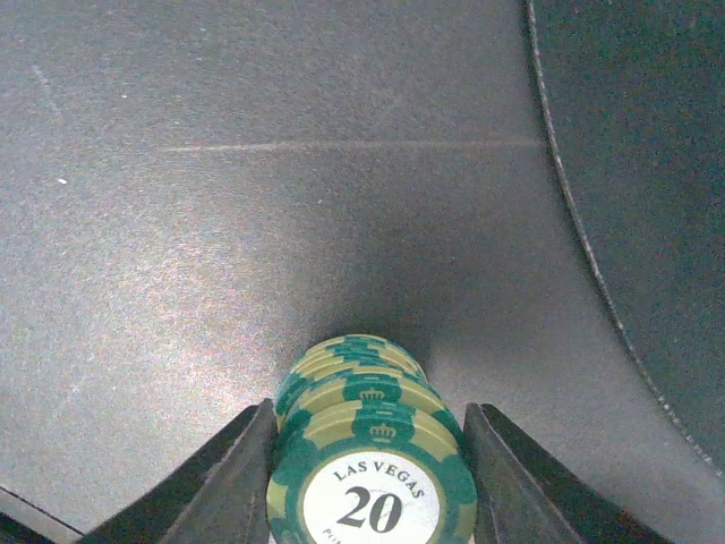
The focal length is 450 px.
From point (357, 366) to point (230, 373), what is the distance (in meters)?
0.044

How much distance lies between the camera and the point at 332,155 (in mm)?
109

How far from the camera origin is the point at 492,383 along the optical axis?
12.2 cm

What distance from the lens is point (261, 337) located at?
0.389 feet

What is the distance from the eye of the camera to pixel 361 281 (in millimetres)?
116

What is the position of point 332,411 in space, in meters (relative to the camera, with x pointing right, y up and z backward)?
(-0.005, -0.025, -0.080)

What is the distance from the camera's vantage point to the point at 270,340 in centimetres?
11.9

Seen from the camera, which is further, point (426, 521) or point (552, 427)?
point (552, 427)

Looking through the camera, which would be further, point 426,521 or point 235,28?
point 235,28

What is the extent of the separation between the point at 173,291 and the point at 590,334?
112 millimetres

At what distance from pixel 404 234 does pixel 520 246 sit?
0.098 feet

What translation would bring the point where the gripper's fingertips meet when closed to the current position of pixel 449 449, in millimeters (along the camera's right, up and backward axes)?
(13, 3, 18)

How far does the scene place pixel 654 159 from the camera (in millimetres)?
107

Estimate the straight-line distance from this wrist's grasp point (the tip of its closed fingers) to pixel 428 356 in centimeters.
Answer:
3.1

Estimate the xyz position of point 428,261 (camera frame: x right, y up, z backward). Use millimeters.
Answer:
(18, 3, -114)

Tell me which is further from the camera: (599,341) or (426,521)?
(599,341)

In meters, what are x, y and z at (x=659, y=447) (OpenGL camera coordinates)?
(0.087, -0.050, -0.126)

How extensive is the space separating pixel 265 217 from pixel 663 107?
10.0 cm

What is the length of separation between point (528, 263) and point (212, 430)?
0.098 metres

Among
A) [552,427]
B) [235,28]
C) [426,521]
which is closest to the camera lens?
[426,521]

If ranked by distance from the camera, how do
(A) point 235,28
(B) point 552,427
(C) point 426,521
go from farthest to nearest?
(B) point 552,427 → (A) point 235,28 → (C) point 426,521

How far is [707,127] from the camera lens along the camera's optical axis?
105 millimetres

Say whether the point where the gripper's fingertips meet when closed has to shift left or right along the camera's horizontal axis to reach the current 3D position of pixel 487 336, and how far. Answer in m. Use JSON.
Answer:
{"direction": "right", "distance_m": 0.032}

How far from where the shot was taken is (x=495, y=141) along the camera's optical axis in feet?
0.354

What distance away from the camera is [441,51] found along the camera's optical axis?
4.08 inches

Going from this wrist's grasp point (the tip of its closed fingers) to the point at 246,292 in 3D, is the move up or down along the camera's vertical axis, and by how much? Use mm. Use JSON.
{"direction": "up", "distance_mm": 28}

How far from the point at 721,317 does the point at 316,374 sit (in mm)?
107
